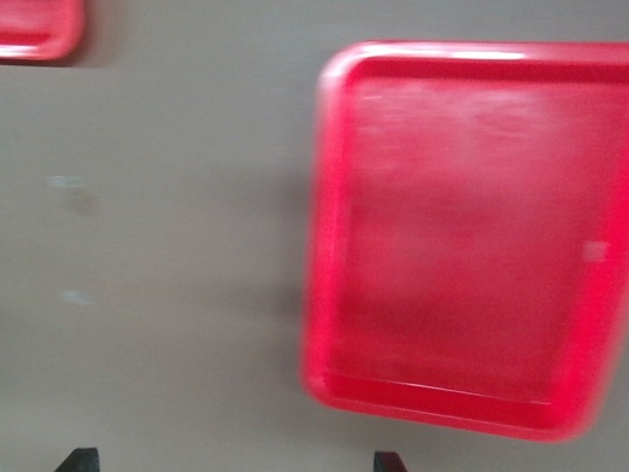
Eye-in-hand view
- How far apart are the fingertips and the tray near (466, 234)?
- 0.330 m
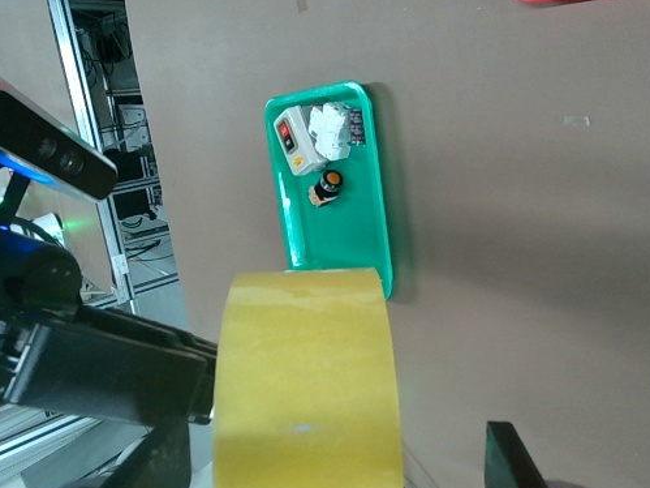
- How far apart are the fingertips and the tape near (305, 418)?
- 0.035 m
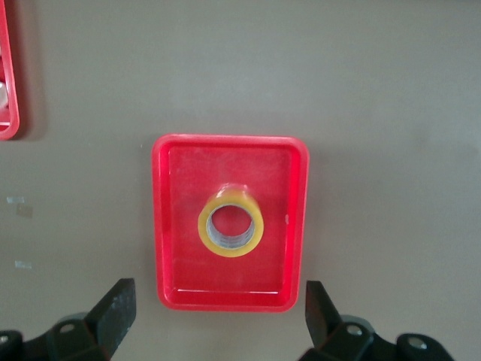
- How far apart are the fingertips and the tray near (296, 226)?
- 0.379 m
